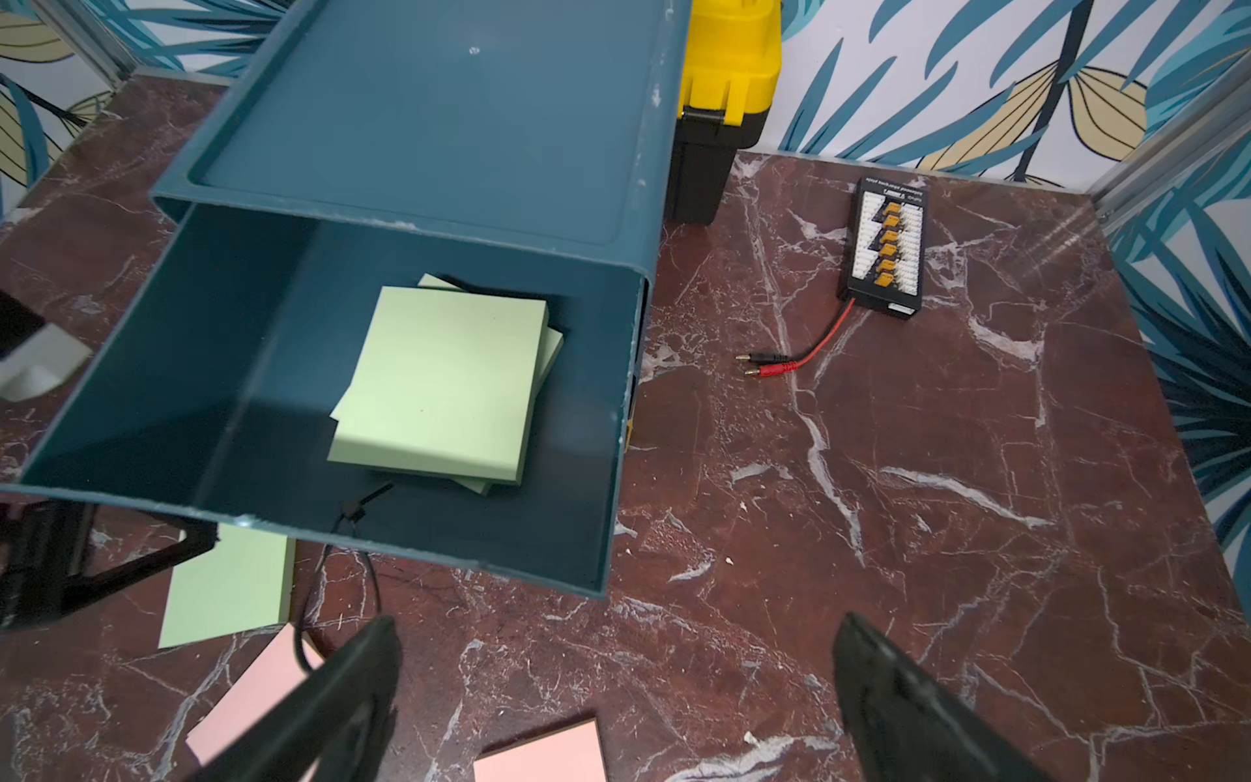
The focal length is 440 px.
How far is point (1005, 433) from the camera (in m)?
0.370
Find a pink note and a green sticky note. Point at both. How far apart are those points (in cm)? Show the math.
Pink note: at (562, 756), depth ≈ 27.3 cm
Green sticky note: at (228, 588), depth ≈ 30.8 cm
Gap in the image plane ≈ 25.3 cm
Depth gap = 30.8 − 27.3 = 3.5 cm
Total distance = √(gap in the image plane² + depth gap²) = √(25.3² + 3.5²) = 25.5 cm
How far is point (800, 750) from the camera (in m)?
0.284
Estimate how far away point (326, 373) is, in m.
0.213
